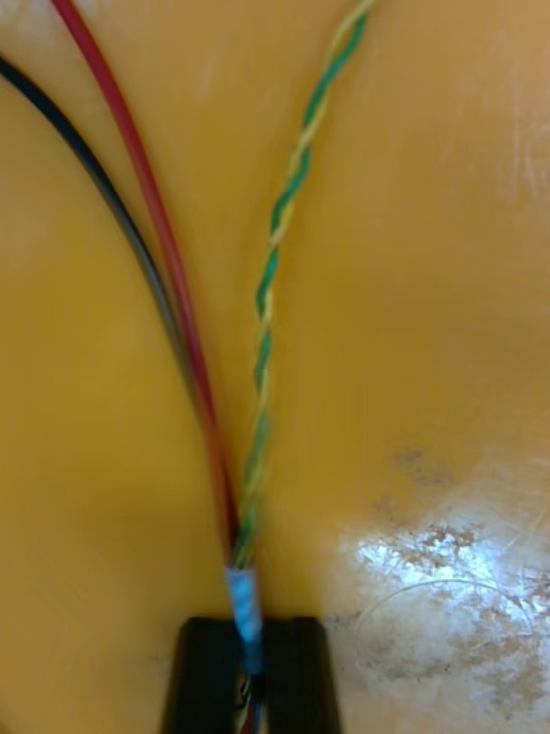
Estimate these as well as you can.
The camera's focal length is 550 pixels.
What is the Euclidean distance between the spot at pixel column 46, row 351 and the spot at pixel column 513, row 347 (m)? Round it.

0.07 meters

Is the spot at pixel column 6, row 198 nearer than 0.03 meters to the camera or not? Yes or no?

No

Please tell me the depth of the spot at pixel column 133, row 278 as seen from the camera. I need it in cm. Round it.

7 centimeters

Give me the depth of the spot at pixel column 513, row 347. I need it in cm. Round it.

8 centimeters

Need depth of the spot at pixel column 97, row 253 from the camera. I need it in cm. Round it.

7 centimeters

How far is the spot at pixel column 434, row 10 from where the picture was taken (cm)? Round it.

6 centimeters

